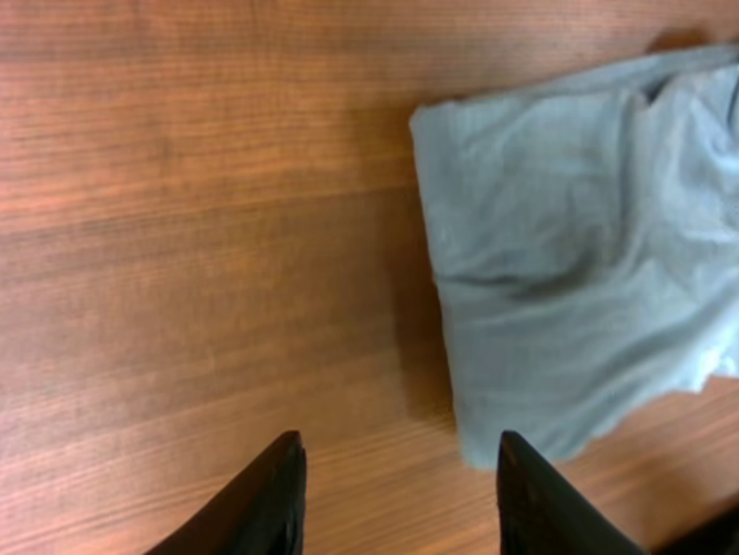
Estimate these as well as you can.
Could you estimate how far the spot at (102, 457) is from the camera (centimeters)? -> Looks like 20.5 centimeters.
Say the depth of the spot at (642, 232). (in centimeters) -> It's about 23.8 centimeters away.
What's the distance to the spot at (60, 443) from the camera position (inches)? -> The spot at (60, 443) sits about 7.8 inches away.
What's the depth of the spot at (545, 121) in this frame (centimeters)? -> Roughly 22.1 centimeters.
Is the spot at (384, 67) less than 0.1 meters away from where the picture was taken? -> No.
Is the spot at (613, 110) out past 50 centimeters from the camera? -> No.
